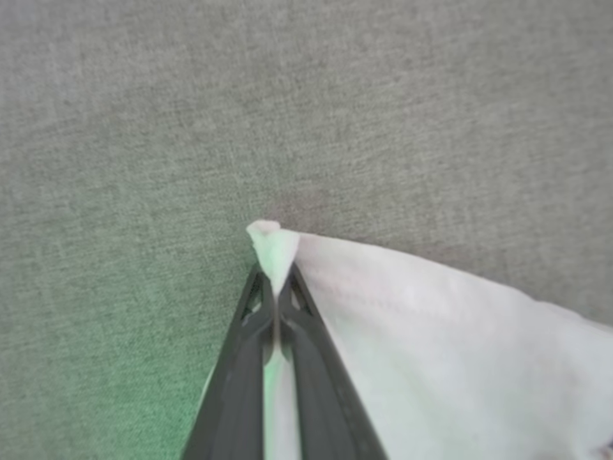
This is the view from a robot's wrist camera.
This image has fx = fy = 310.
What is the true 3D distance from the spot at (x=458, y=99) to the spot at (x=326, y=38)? Just about 4.5 centimeters.
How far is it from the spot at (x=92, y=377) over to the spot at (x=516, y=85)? Best guess: 17.0 centimeters.
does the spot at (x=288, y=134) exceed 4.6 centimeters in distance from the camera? yes
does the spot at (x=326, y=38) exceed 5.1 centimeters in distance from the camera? yes
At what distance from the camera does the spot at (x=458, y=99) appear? It's about 10.0 centimeters away.
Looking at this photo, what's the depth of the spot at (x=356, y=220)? Roughly 10.1 centimeters.
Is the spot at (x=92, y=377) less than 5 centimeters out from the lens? no
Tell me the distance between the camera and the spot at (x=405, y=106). Looks like 9.9 centimeters.
